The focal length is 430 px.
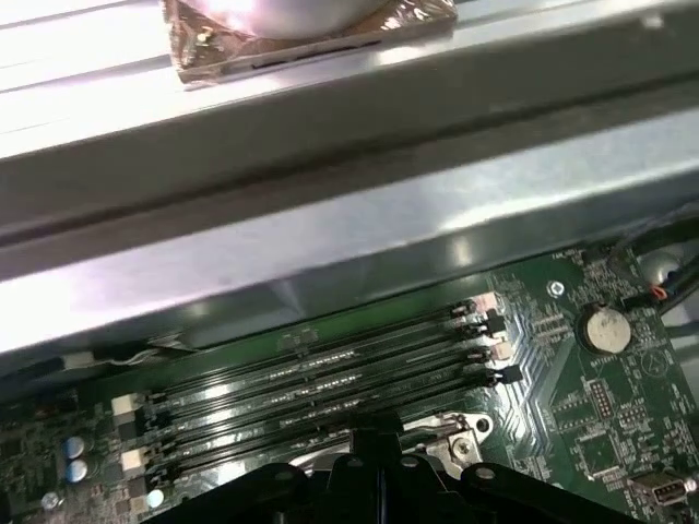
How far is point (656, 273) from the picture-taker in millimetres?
217

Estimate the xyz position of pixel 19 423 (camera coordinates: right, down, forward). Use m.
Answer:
(-0.138, 0.065, 0.178)

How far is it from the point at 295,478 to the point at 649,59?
107mm

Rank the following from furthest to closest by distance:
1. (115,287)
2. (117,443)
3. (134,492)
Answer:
(117,443)
(134,492)
(115,287)

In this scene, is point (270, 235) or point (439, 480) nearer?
point (270, 235)

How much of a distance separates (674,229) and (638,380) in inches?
3.42

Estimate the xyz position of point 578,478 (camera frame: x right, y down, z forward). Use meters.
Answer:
(0.098, 0.091, 0.183)

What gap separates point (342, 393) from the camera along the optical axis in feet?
0.60

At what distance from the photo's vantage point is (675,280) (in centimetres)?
21.2

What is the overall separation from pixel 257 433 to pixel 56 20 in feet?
0.82

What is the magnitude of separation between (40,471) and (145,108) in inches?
6.92

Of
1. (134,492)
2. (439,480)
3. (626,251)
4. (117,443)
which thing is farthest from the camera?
(626,251)

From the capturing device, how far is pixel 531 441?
0.18 m

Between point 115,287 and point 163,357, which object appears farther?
point 163,357

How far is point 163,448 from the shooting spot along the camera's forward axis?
0.17m

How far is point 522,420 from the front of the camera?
18.7 cm

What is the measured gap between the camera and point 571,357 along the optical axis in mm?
193

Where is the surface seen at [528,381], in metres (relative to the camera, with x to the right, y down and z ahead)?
(0.079, 0.051, 0.190)

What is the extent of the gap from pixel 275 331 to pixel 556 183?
157mm

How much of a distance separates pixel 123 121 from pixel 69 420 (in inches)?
5.79

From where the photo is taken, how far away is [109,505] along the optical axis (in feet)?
0.57

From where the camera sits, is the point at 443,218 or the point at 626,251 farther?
the point at 626,251

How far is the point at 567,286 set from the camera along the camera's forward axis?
0.20 meters
